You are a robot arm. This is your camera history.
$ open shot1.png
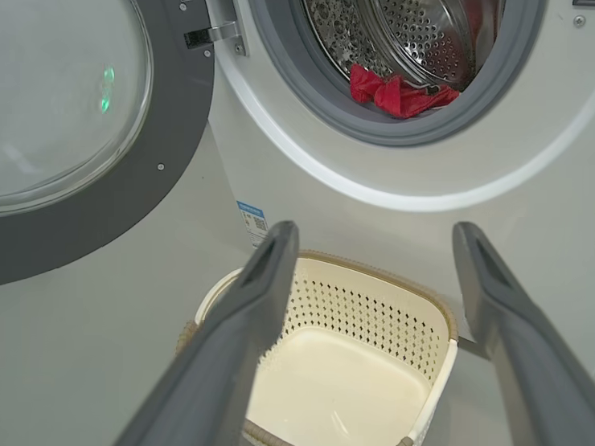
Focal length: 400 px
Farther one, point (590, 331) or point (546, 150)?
point (590, 331)
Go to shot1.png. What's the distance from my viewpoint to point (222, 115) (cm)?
56 cm
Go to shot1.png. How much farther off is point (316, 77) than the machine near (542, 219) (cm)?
14 cm
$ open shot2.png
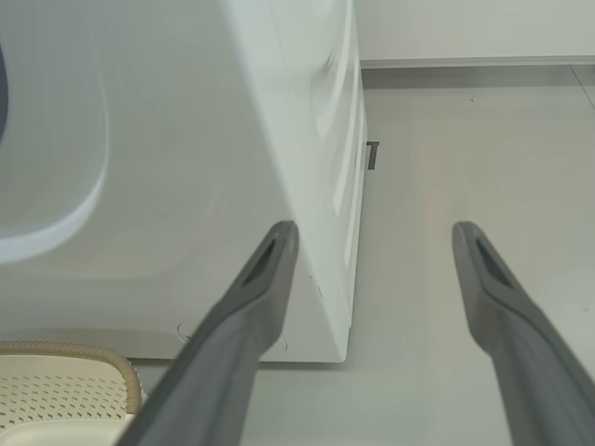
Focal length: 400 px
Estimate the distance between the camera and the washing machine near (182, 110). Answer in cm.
20 cm
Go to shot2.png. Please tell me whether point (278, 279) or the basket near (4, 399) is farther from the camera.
the basket near (4, 399)
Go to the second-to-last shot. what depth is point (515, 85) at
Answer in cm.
30 cm
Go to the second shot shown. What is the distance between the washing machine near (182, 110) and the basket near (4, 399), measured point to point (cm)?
41 cm
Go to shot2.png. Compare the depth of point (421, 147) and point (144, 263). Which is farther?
point (421, 147)
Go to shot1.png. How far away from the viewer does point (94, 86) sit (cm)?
39 cm
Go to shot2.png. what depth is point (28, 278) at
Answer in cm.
35 cm
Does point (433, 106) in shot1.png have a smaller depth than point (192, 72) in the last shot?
no
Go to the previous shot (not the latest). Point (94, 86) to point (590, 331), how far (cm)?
55 cm
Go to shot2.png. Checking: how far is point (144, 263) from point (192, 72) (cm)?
18 cm
